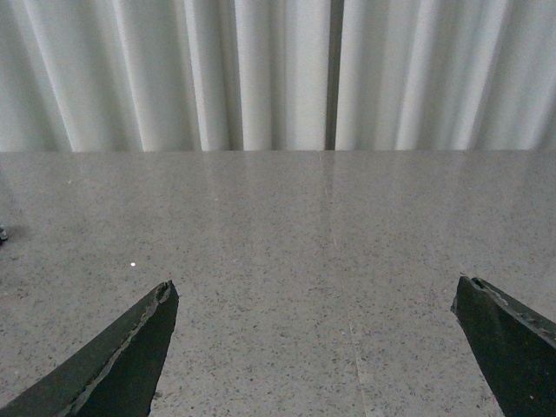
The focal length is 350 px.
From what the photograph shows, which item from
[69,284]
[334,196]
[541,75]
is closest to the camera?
[69,284]

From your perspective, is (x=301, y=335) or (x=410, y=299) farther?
(x=410, y=299)

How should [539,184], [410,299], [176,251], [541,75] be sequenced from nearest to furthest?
[410,299] → [176,251] → [539,184] → [541,75]

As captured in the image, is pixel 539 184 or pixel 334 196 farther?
pixel 539 184

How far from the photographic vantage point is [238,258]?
1.227 feet

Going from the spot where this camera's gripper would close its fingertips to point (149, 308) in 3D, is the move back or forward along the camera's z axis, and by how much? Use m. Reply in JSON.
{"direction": "back", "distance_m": 0.017}

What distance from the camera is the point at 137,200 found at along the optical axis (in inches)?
19.43

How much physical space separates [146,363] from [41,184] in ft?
1.908

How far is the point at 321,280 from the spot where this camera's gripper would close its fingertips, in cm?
24.8

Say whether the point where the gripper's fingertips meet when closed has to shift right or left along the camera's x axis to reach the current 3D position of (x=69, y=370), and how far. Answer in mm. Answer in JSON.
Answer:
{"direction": "left", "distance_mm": 48}

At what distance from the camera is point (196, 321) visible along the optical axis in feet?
0.974

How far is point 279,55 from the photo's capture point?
62.4 cm

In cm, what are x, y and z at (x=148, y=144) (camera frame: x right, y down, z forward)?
(-25.4, -13.4, 67.7)

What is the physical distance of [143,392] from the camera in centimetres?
8.1

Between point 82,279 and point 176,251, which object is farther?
point 176,251

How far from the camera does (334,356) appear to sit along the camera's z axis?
0.266m

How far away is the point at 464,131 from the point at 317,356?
57.2cm

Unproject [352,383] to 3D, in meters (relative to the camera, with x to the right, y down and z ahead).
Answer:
(0.053, 0.123, 0.246)

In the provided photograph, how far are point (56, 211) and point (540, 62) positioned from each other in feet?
2.675

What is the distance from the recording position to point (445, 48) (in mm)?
599

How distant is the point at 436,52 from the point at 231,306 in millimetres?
556

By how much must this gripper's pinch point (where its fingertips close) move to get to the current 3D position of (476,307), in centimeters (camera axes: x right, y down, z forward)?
(4.5, 0.3, -1.0)

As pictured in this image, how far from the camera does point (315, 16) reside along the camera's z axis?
570 millimetres

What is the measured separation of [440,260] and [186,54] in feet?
1.796

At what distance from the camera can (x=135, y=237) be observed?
1.343 feet

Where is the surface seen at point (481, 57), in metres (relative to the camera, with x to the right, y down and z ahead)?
(0.350, -0.266, 0.589)

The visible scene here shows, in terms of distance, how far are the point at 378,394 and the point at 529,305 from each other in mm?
179
